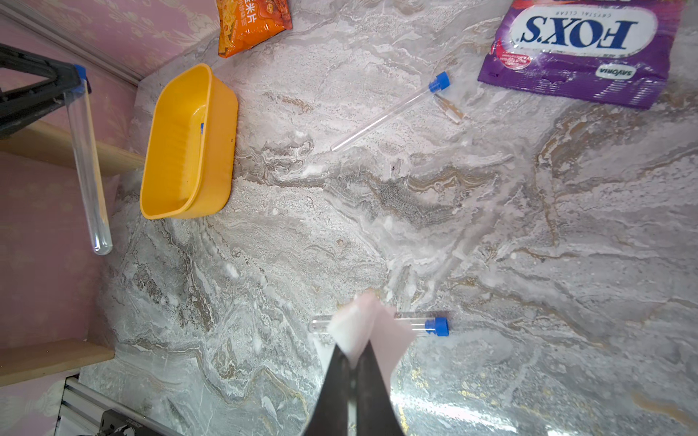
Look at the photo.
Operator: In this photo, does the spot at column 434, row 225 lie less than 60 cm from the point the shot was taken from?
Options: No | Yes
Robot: Yes
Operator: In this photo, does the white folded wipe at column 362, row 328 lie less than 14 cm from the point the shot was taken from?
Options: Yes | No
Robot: Yes
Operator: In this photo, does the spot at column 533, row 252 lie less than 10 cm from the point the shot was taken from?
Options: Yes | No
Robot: No
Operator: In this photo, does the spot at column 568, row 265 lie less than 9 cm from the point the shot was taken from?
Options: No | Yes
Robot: No
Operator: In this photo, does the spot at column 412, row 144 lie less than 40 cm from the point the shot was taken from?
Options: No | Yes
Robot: Yes
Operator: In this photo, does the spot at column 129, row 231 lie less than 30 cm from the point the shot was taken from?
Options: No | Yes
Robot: No
